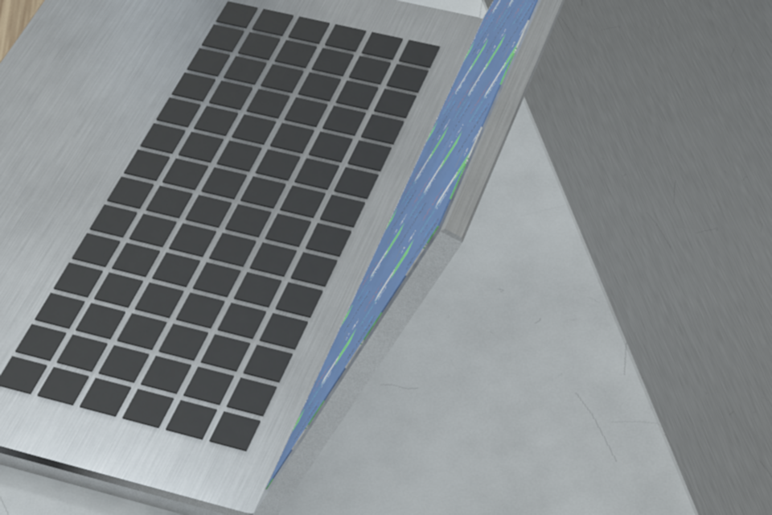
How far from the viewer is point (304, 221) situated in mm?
891

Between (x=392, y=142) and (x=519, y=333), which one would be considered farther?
(x=392, y=142)

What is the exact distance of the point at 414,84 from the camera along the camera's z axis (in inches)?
37.61

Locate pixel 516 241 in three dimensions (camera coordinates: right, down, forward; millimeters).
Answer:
(59, -7, 903)

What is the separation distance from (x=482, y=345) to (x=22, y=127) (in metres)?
0.24

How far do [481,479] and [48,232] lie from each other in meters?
0.23

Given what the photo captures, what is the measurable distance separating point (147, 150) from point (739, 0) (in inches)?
58.97

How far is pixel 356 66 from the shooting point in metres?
0.96

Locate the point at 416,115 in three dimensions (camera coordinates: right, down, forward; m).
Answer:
(0.014, -0.067, 0.941)

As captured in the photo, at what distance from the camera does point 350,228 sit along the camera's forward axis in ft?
2.92

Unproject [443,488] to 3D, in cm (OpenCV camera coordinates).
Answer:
(2.3, 9.3, 80.7)

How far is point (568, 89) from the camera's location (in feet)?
7.22

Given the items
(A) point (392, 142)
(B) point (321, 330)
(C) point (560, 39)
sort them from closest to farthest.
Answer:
(B) point (321, 330)
(A) point (392, 142)
(C) point (560, 39)

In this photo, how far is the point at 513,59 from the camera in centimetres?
69.4

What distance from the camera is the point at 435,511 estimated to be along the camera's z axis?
799 mm

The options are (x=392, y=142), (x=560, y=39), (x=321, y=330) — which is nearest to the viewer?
(x=321, y=330)

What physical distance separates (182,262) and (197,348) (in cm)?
5.1

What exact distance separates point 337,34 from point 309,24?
0.052ft

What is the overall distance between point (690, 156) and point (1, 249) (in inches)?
52.91

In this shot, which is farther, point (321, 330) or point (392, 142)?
point (392, 142)

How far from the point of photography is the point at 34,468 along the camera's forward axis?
0.80 m

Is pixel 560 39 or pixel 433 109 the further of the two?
pixel 560 39

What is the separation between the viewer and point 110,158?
0.92 meters
